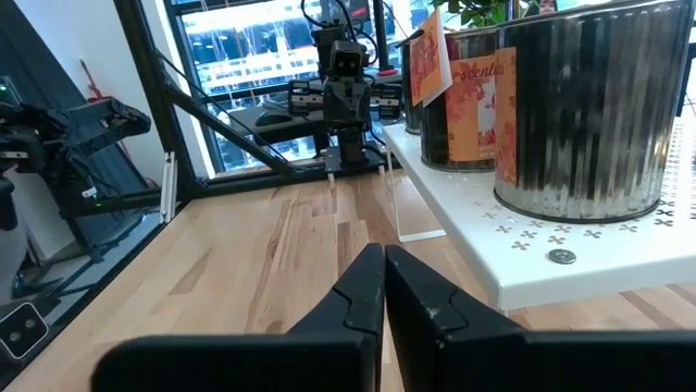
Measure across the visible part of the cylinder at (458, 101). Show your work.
Actual size ≈ 8.9 cm
Endpoints: (458, 170), (459, 32)
Apparent size = √((459 − 458)² + (170 − 32)²) = 138 px
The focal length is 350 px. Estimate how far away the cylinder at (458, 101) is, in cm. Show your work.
Depth = focal length × actual size / apparent size = 350 × 8.9 / 138 = 22.6 cm
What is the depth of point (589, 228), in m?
0.16
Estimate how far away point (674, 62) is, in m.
0.14
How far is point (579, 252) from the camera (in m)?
0.15
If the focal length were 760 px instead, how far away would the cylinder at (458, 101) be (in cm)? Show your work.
Depth = focal length × actual size / apparent size = 760 × 8.9 / 138 = 49.0 cm
